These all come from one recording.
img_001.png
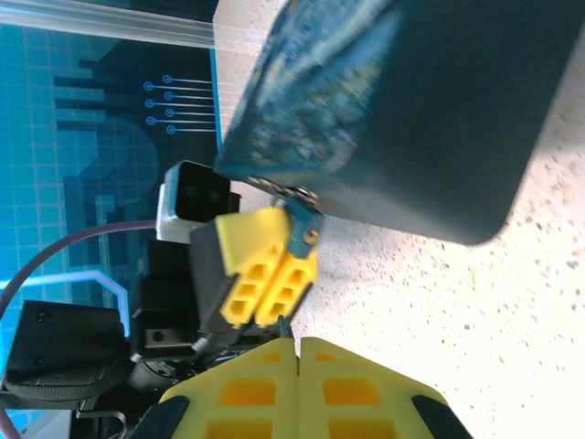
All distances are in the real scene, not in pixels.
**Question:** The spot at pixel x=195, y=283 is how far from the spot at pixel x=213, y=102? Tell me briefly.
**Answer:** I get 68.9 cm.

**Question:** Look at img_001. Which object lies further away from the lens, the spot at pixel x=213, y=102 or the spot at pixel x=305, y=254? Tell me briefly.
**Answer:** My answer is the spot at pixel x=213, y=102.

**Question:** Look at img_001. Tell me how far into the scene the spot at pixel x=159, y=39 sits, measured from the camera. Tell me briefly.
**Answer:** About 75.3 cm from the camera.

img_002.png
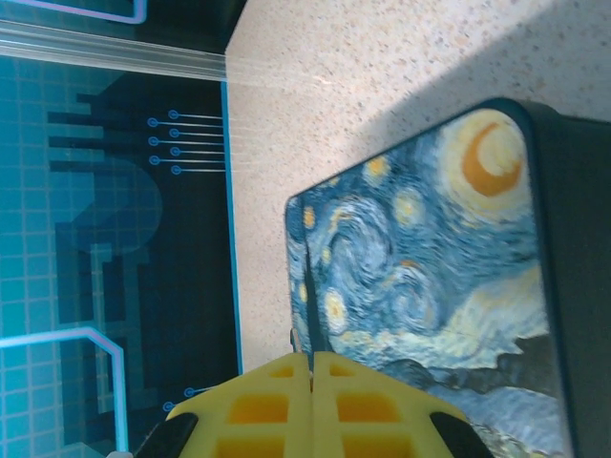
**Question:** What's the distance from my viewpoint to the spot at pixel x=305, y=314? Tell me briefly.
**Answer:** Its depth is about 22.6 cm.

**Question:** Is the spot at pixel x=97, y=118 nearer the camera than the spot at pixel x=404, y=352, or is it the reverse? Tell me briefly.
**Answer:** The spot at pixel x=404, y=352 is closest.

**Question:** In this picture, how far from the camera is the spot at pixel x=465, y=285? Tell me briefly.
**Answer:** 11.4 cm or so.

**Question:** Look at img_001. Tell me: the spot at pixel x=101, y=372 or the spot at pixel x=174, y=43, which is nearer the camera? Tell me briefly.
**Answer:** The spot at pixel x=101, y=372 is closer to the camera.

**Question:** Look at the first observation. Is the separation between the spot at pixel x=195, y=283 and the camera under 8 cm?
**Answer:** no

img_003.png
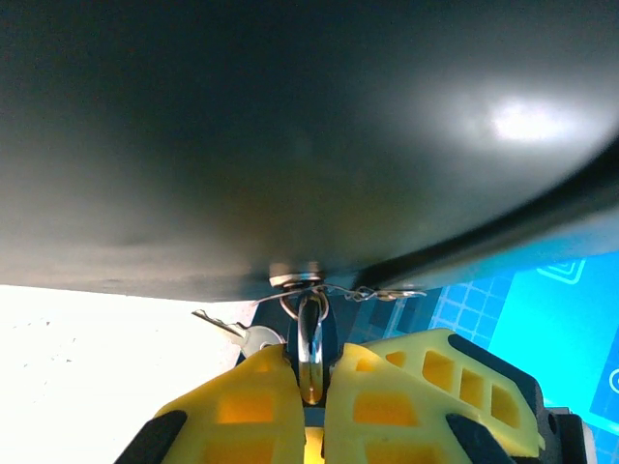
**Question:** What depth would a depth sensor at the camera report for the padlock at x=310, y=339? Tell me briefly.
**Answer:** The camera is 7.9 cm from the padlock at x=310, y=339.

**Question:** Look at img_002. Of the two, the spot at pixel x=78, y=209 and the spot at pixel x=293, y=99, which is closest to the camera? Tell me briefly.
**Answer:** The spot at pixel x=293, y=99 is closest.

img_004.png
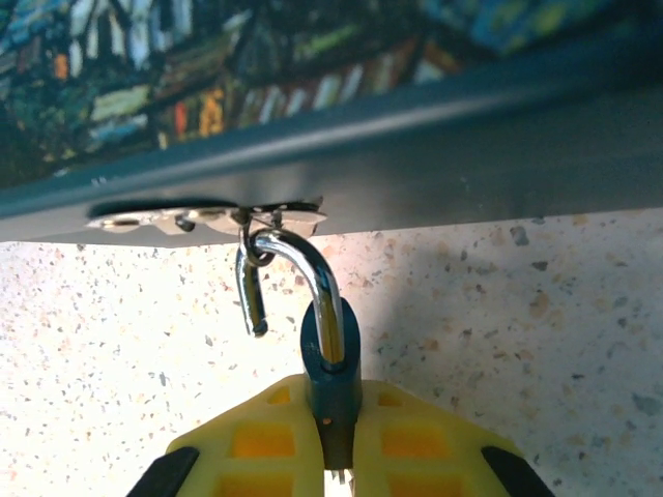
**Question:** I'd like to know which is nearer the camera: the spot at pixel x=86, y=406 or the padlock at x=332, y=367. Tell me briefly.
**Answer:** the padlock at x=332, y=367

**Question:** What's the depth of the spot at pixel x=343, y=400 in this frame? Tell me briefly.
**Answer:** It's roughly 7.3 cm from the lens.

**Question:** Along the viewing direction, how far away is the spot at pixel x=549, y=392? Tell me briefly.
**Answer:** About 8.6 cm from the camera.

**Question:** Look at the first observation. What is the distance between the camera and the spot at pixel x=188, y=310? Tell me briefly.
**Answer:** 20.6 cm from the camera.

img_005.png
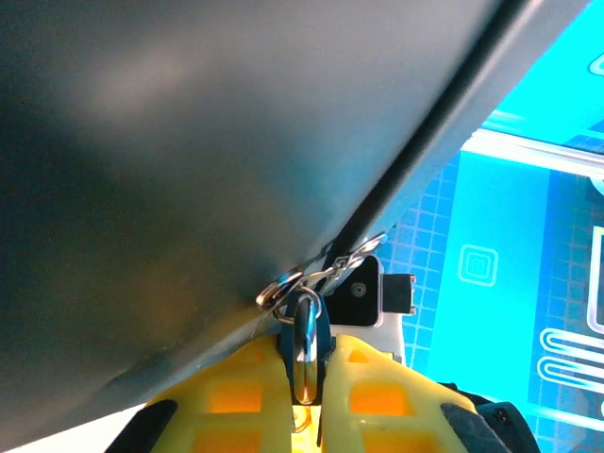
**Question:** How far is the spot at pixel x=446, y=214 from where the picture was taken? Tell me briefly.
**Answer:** I'd say 74.6 cm.

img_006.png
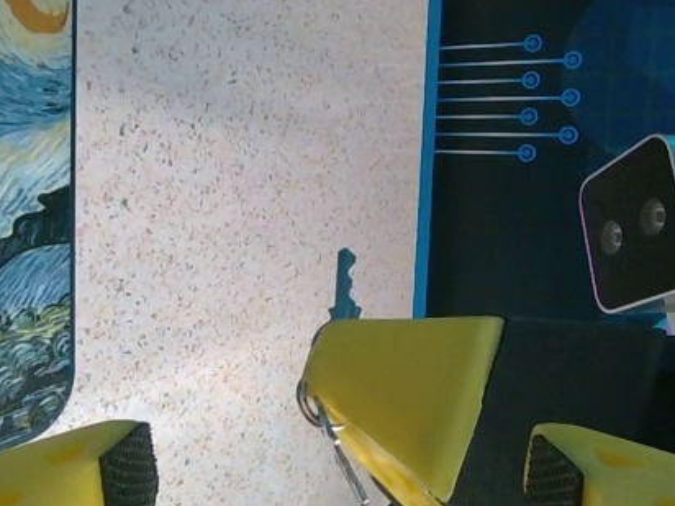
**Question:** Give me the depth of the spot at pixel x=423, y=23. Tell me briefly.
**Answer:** Roughly 60.1 cm from the viewpoint.

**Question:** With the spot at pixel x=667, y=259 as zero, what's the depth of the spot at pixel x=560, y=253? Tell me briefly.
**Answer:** Around 48.1 cm, I think.

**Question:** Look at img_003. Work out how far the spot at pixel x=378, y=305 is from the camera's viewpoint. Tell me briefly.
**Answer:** 69.1 cm or so.

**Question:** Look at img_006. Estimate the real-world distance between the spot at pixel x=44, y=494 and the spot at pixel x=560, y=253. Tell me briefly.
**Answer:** Close to 63.1 cm.

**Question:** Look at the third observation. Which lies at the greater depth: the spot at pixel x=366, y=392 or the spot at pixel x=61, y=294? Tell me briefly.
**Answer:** the spot at pixel x=61, y=294

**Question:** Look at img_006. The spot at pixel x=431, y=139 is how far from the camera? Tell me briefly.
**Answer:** Depth: 67.6 cm.

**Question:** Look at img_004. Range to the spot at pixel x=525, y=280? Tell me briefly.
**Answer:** Looks like 8.9 cm.

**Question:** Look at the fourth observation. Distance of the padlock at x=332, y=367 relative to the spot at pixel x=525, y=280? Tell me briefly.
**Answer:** It's about 4.8 cm.

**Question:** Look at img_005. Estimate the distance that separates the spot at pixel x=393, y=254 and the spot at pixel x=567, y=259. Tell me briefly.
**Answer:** Roughly 35.3 cm.

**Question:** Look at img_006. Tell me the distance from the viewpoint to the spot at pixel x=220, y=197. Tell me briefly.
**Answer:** 34.4 cm from the camera.

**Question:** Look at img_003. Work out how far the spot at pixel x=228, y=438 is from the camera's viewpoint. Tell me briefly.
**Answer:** Maybe 5.7 cm.

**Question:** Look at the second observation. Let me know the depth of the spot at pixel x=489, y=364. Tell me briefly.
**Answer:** Looks like 10.7 cm.

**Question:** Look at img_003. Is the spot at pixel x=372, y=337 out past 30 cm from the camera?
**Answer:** yes

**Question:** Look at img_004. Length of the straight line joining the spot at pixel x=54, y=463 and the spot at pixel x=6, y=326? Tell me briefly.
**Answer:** That's roughly 7.2 cm.

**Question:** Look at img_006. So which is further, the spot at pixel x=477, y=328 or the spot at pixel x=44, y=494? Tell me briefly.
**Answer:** The spot at pixel x=477, y=328.

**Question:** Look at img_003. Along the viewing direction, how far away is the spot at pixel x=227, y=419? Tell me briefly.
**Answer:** Somewhere near 6.5 cm.

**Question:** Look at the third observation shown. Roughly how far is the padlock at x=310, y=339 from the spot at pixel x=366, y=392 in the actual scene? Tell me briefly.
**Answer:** My estimate is 1.6 cm.

